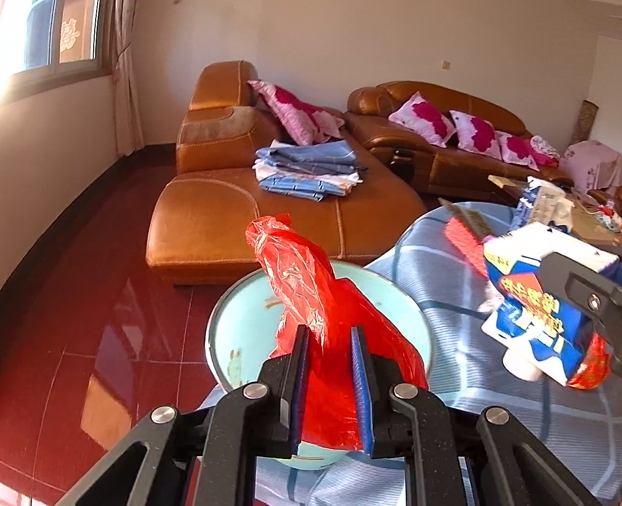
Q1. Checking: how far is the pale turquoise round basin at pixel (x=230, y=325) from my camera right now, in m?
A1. 0.311 m

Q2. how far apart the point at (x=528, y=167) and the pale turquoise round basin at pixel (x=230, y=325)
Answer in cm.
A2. 290.5 cm

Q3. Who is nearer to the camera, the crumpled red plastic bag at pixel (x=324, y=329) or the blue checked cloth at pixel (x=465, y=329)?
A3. the crumpled red plastic bag

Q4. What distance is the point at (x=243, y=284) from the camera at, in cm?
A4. 32.3 cm

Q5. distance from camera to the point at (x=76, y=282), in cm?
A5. 108.0 cm

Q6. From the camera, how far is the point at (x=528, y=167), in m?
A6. 2.158 m

